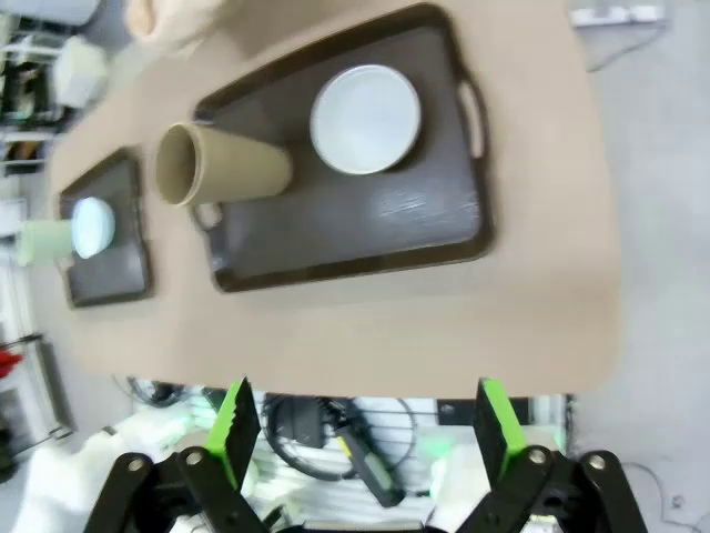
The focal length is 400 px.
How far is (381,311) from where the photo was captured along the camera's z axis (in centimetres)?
47.6

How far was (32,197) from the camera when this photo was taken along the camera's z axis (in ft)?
9.123

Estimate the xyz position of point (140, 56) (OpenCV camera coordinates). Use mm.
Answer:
(-1267, -1284, 1885)

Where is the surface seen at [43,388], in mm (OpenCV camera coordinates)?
(-3304, 1196, 3235)

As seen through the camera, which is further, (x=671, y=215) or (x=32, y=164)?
(x=32, y=164)

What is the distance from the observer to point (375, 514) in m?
0.710

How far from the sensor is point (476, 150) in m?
0.396

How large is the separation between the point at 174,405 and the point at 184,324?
1.292 ft

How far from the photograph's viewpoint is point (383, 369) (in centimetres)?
48.6

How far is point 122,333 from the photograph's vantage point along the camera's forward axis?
0.747 meters

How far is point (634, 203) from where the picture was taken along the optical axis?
3.385ft

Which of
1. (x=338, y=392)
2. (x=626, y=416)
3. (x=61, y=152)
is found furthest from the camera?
(x=626, y=416)

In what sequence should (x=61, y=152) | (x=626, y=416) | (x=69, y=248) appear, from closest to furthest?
(x=69, y=248) → (x=61, y=152) → (x=626, y=416)

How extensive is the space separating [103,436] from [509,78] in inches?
40.43

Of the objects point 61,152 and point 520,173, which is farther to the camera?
point 61,152

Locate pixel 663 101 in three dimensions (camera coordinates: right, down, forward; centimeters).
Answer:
(97.0, -54.6, 91.8)

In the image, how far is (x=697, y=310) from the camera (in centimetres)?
97.3

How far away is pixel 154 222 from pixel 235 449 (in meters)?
0.634

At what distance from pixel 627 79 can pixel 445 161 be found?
3.475ft

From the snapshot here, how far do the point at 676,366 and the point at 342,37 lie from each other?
1.382m

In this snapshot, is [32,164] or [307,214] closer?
[307,214]

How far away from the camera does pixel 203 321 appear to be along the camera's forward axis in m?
0.618

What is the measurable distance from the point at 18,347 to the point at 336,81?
14.421ft
